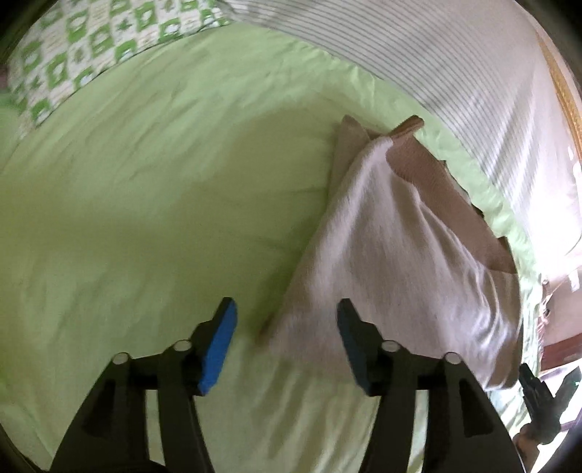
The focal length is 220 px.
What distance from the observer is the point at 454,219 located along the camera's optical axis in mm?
251

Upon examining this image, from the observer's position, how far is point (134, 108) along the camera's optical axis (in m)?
0.172

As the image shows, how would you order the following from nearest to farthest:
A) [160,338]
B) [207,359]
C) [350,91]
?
[207,359], [160,338], [350,91]

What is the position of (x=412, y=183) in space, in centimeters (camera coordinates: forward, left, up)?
(23.7, -15.0, 7.3)

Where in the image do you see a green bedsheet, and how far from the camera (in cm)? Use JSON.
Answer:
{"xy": [144, 203], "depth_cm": 15.7}

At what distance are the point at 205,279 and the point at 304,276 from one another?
0.236 ft

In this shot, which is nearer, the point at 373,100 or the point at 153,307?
the point at 153,307

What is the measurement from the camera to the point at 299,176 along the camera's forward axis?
0.207m

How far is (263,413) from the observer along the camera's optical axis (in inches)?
5.30

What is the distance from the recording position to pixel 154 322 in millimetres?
136

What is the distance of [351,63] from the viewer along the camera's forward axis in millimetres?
286

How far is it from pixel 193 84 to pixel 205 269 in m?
0.215

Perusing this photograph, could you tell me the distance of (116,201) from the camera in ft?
0.487

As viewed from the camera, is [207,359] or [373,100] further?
[373,100]

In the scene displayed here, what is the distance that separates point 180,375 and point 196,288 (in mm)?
98

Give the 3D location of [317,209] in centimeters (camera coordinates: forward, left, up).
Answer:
(20.2, -2.6, 3.1)

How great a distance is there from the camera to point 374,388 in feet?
0.213

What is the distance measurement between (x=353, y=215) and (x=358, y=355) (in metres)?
0.125
